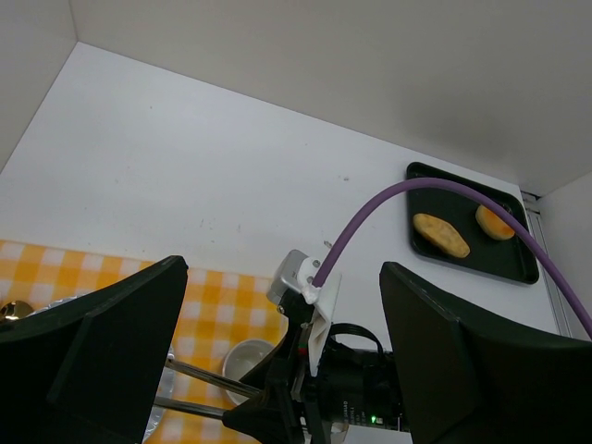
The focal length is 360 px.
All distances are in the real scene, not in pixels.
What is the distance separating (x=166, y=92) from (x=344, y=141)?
0.38 meters

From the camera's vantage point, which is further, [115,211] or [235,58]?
[235,58]

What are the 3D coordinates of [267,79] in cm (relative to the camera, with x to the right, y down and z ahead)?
(-5.7, -29.4, 72.9)

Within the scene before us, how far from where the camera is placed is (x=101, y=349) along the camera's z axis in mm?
87

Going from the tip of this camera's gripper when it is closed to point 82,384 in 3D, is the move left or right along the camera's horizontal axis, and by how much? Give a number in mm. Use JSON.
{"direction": "left", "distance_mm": 42}

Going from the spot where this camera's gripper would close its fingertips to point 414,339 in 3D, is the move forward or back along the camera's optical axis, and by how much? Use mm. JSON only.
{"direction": "back", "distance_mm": 42}

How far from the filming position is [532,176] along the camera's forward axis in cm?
93.4

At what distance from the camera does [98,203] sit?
0.57m

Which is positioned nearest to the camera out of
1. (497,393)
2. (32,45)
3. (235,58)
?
(497,393)

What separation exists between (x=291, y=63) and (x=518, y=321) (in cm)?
70.5

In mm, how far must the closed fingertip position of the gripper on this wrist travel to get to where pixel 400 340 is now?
55

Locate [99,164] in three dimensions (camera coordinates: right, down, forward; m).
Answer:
(-0.324, -0.101, 0.595)

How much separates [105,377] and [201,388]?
453 mm

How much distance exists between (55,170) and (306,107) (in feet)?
1.60

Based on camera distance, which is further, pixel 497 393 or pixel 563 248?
pixel 563 248

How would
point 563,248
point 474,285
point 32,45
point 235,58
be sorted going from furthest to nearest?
point 563,248
point 474,285
point 235,58
point 32,45

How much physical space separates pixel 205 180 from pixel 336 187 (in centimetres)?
26.2

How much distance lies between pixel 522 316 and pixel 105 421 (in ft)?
2.88

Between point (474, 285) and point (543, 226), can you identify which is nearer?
point (474, 285)

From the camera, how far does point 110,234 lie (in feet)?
1.81

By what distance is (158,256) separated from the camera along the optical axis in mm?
563

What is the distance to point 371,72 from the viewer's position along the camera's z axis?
69.5 cm

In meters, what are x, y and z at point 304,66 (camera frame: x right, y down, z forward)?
(0.017, -0.306, 0.695)

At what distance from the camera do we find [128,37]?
0.67m

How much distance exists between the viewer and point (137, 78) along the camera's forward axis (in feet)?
2.28

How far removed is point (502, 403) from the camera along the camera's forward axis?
0.06 m

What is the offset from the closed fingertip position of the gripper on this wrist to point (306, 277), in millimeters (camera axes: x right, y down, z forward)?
(13, 19, 100)
